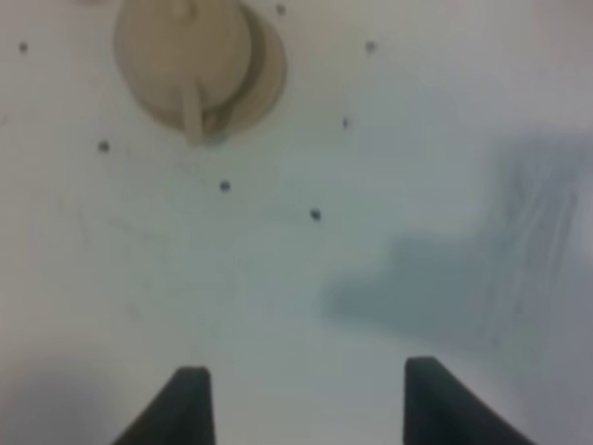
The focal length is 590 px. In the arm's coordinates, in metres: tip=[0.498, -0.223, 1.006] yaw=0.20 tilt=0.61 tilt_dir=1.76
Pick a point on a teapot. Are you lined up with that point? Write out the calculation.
Teapot: pixel (183, 47)
Spot straight below the gripper: (283, 375)
Offset right in the image ≈ -0.060 m
Offset up in the image ≈ 0.194 m
Image right, in the arm's axes = (cos(yaw), sin(yaw)) = (cos(0.20), sin(0.20)) = (0.980, 0.199)
Image up, in the arm's axes = (-sin(yaw), cos(yaw)) = (-0.199, 0.980)
Move = offset right * image right + offset up * image up = -0.060 * (0.980, 0.199) + 0.194 * (-0.199, 0.980) = (-0.097, 0.178) m
Goal = tip + move = (0.498, -0.223) + (-0.097, 0.178) = (0.401, -0.045) m
Distance to move = sqrt((-0.097)^2 + 0.178^2) = 0.203 m
Lined up (within 0.02 m)? 0.203 >= 0.02, so no
